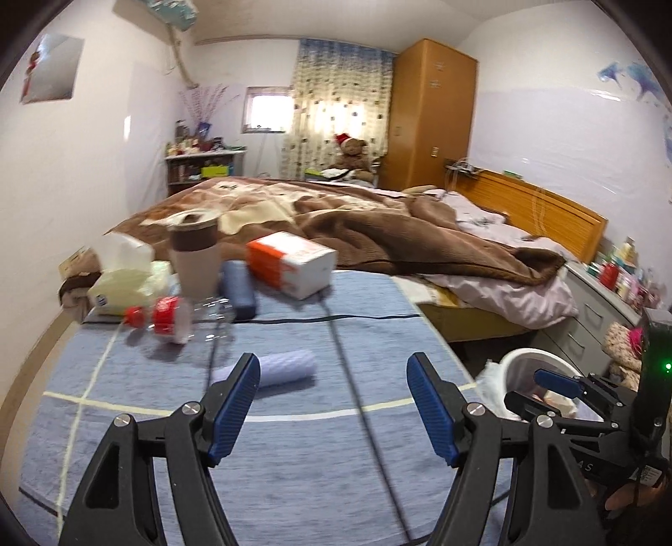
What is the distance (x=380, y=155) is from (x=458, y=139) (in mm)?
865

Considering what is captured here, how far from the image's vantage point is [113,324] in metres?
0.287

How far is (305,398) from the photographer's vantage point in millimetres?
255

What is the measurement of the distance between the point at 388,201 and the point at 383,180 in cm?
116.1

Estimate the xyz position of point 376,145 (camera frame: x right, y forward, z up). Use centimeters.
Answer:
(45.9, 233.8, 148.8)

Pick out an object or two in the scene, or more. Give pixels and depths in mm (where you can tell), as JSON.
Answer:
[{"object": "beige cup", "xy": [195, 261], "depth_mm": 330}, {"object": "dark blue case", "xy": [239, 289], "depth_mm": 377}, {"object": "lavender ribbed roll", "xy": [281, 370], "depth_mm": 254}, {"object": "blue-striped tabletop", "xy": [293, 470], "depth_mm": 184}, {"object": "clear plastic bottle", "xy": [184, 321]}, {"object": "white box", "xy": [293, 264], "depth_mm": 380}]

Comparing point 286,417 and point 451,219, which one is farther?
point 451,219

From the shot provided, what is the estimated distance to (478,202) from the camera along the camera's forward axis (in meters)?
1.629

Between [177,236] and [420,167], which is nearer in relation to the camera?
[177,236]

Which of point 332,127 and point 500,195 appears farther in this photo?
point 332,127

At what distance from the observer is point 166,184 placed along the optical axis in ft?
6.282

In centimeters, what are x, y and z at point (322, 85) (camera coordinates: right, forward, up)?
(-9.5, 198.5, 204.2)

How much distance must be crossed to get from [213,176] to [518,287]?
2386mm

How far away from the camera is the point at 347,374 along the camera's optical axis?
290 millimetres

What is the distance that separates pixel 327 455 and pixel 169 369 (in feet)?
0.667

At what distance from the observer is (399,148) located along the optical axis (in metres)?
2.026

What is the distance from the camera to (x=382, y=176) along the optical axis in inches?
97.19

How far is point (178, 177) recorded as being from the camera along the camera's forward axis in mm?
1951
